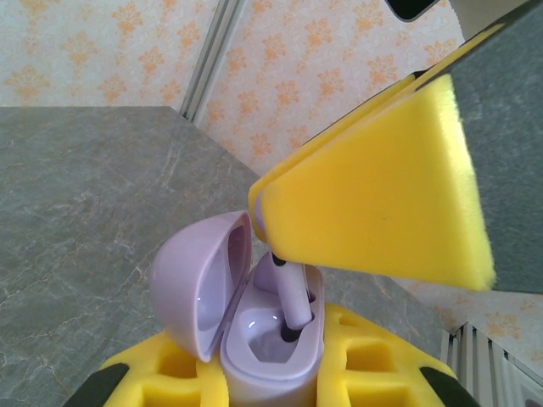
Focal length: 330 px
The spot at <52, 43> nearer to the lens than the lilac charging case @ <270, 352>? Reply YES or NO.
NO
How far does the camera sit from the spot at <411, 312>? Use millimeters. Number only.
546
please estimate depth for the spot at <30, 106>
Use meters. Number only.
0.513
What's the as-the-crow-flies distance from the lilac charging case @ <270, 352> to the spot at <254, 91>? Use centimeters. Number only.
70.3
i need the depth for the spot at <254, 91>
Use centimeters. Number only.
71.6
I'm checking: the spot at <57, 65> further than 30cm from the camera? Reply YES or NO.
YES
